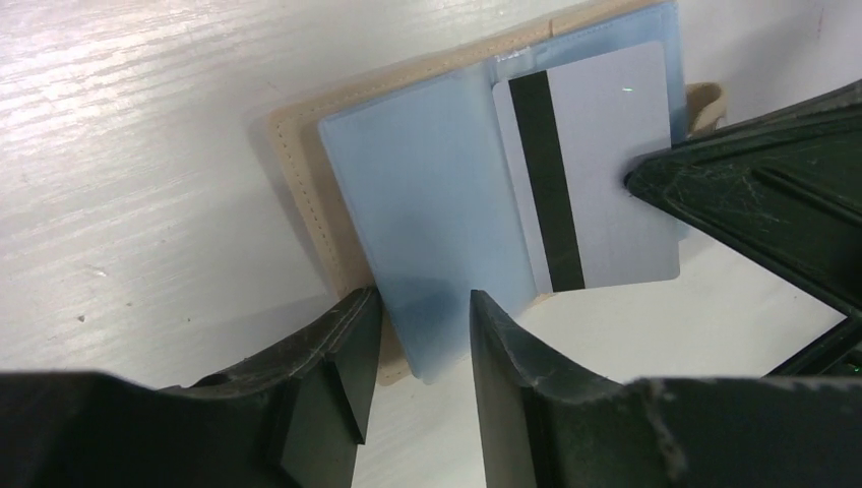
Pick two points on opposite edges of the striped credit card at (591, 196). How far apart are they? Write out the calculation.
Actual span: about 8.4 cm
Opposite edges: (577, 62), (601, 286)
Apparent span = sqrt((601 - 577)^2 + (286 - 62)^2) = 225 px
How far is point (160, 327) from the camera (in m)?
0.13
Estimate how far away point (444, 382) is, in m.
0.18
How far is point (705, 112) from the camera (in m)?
0.17
